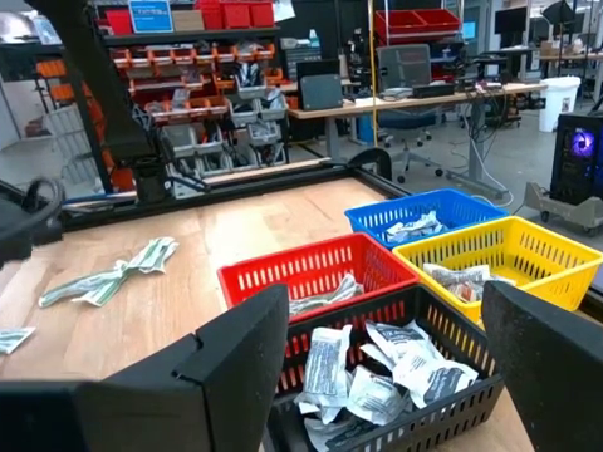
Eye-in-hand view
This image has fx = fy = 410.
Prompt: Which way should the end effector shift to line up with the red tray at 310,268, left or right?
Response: left

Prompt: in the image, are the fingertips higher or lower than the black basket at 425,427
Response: higher

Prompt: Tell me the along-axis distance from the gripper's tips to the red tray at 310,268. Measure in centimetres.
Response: 27.4 centimetres

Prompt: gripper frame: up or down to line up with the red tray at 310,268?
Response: down

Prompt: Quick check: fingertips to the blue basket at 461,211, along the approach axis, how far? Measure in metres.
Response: 0.383 metres

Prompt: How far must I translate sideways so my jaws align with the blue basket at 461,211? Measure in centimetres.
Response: 13.3 centimetres to the right

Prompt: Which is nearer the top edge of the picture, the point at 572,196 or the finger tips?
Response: the point at 572,196

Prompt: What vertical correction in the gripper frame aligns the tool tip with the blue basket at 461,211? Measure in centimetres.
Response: 10.0 centimetres down

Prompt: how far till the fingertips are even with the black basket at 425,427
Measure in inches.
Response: 3.4 inches

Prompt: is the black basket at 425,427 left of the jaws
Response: no

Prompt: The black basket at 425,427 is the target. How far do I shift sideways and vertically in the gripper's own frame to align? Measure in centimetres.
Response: 3.7 centimetres to the right, 13.6 centimetres down

